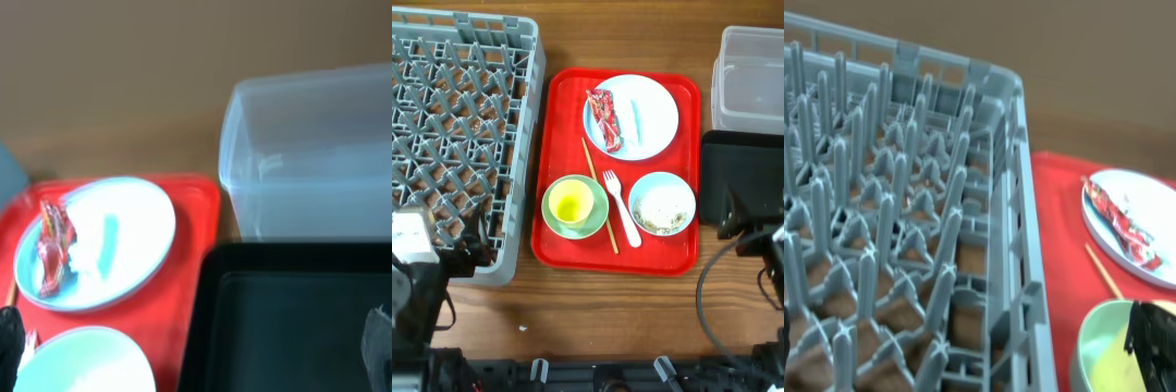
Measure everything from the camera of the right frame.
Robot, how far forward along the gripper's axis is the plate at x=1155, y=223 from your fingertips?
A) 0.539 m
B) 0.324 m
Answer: B) 0.324 m
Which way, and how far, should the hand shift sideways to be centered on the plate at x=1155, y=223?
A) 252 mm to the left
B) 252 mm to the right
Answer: B) 252 mm to the right
